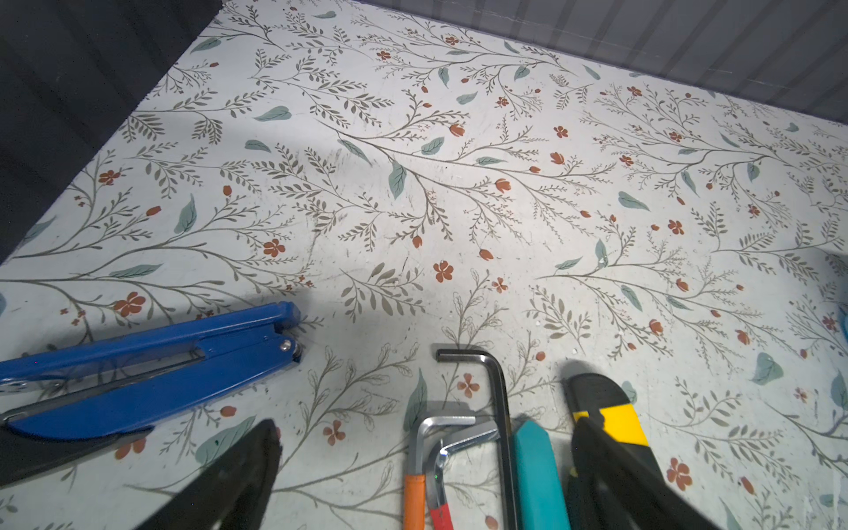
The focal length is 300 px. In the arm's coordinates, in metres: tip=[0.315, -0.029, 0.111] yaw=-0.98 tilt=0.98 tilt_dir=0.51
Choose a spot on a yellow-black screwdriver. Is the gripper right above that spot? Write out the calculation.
Yellow-black screwdriver: at (610, 409)
Spot straight below the gripper: (402, 440)
Error right in the image ≈ 0.129 m
Error up in the image ≈ 0.013 m
Image right, in the arm's axes = (cos(yaw), sin(yaw)) = (cos(-0.98), sin(-0.98)) = (0.557, -0.830)
Image up, in the arm's axes = (-sin(yaw), cos(yaw)) = (0.830, 0.557)
Move = error right · image right + error up · image up = 0.129 · (0.557, -0.830) + 0.013 · (0.830, 0.557) = (0.083, -0.100) m
Goal = tip + move = (0.315, -0.029) + (0.083, -0.100) = (0.398, -0.129) m
Length of the move = √(0.083² + (-0.100)²) = 0.130 m
Lined up (within 0.02 m)? 0.130 ≥ 0.02, so no
